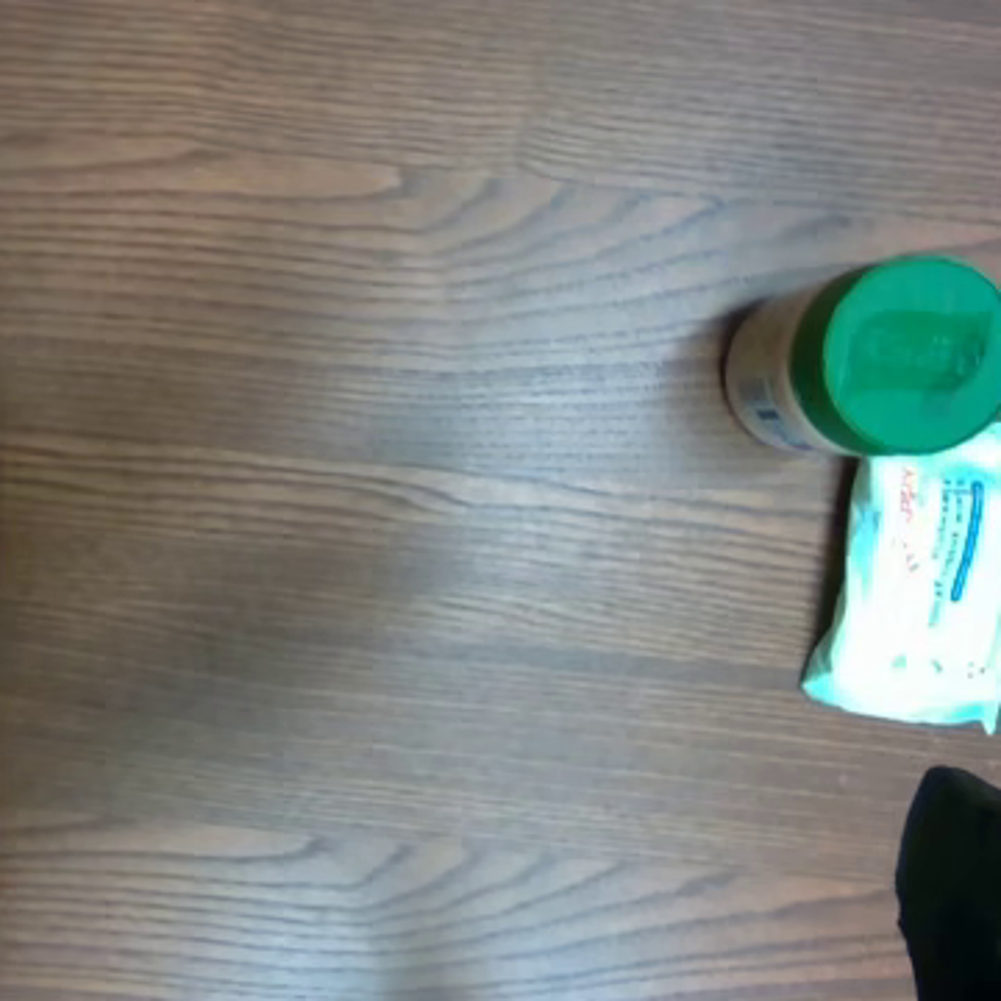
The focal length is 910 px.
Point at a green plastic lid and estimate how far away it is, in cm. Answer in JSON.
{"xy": [907, 343], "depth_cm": 29.1}
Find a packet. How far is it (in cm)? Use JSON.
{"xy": [949, 510], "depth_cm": 35.3}
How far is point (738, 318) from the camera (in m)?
0.375
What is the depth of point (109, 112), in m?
0.369
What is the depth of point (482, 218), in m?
0.372
